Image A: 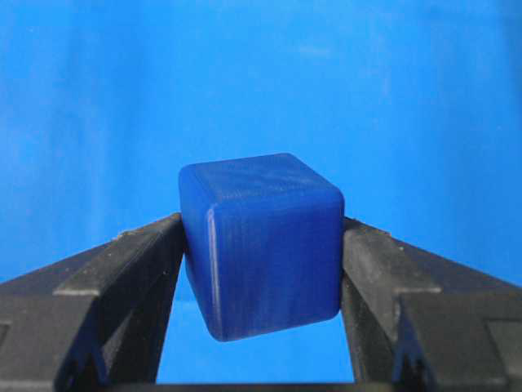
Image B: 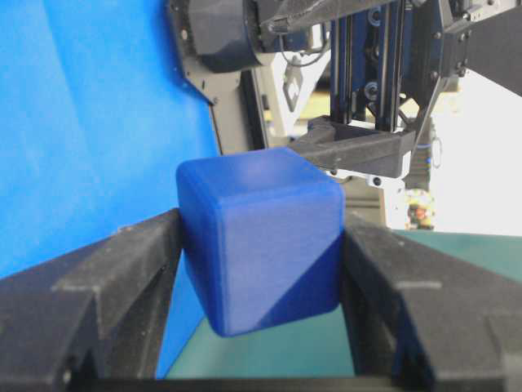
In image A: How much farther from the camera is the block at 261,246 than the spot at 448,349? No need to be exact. 4 centimeters behind.
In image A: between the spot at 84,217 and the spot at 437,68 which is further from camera The spot at 437,68 sits farther back.
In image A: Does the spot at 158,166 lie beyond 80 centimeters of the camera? no
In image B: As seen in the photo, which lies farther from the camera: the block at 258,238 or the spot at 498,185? The farther one is the spot at 498,185.
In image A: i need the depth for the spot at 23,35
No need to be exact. 40 centimeters, roughly.
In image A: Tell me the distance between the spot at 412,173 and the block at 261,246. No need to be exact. Best guess: 32 centimeters.
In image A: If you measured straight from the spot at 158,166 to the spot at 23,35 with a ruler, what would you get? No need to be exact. ~15 centimeters
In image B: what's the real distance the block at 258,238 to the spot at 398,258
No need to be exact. I'd say 3 centimeters.
